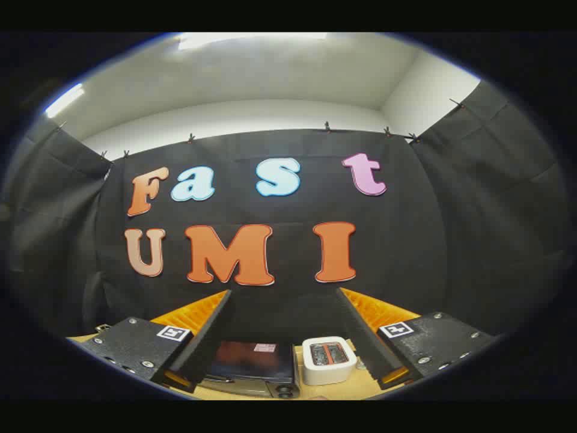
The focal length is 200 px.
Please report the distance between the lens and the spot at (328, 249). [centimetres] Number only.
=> 73.4
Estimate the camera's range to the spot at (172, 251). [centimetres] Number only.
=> 72.9
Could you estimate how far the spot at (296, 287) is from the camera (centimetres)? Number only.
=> 69.7
